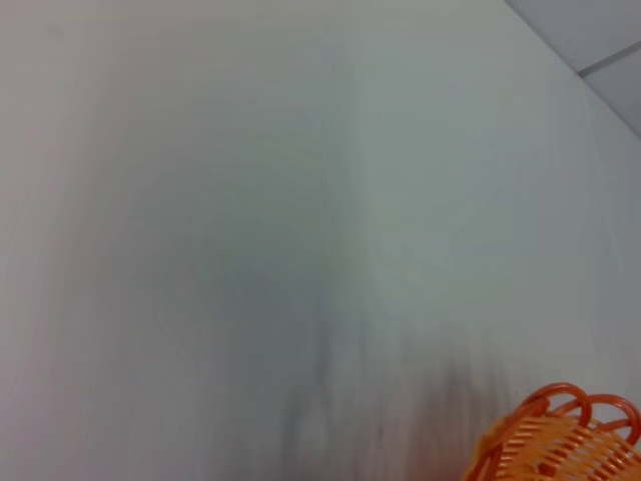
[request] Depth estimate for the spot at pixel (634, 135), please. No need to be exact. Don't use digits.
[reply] Fifty-four centimetres.
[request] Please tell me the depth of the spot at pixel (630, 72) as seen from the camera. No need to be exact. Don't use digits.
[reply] Forty-nine centimetres.
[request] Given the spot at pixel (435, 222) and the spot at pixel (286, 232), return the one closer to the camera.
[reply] The spot at pixel (286, 232).
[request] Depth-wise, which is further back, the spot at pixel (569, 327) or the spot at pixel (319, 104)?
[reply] The spot at pixel (569, 327).
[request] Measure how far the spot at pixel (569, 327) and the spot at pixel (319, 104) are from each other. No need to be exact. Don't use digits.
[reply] Nineteen centimetres.
